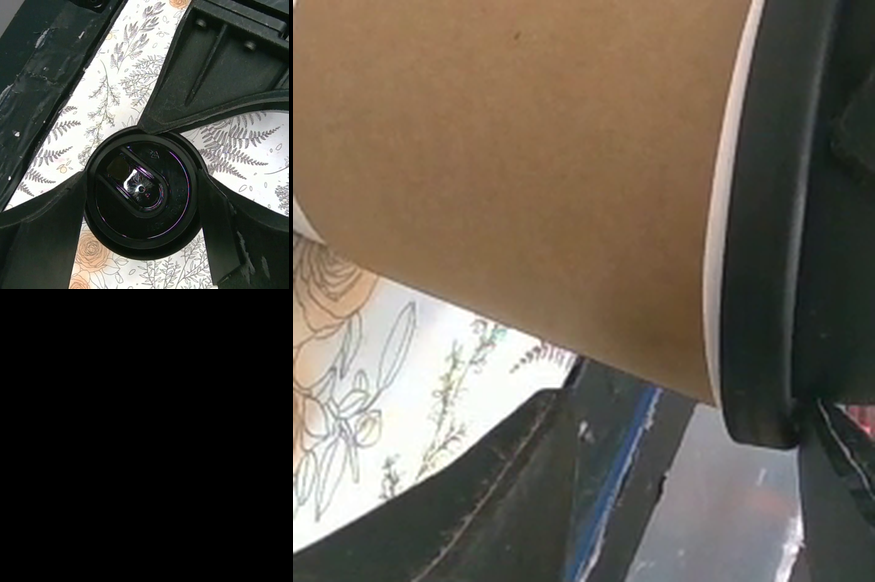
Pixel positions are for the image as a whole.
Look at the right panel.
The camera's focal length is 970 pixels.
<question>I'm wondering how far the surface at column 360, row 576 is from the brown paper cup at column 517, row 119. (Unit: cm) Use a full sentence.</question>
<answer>The distance from the brown paper cup at column 517, row 119 to the surface at column 360, row 576 is 7 centimeters.</answer>
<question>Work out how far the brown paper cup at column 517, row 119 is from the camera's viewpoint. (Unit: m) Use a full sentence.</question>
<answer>The brown paper cup at column 517, row 119 appears at a camera distance of 0.13 meters.</answer>
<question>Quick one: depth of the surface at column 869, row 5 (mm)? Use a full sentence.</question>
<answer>Seen from the camera, the surface at column 869, row 5 lies at a depth of 116 millimeters.</answer>
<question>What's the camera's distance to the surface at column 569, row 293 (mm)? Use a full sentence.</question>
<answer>From the viewpoint of this photo, the surface at column 569, row 293 is 139 millimeters away.</answer>
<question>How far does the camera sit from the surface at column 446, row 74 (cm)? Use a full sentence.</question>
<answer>The range from the camera to the surface at column 446, row 74 is 14 centimeters.</answer>
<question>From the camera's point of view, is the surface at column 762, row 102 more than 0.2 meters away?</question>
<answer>No</answer>
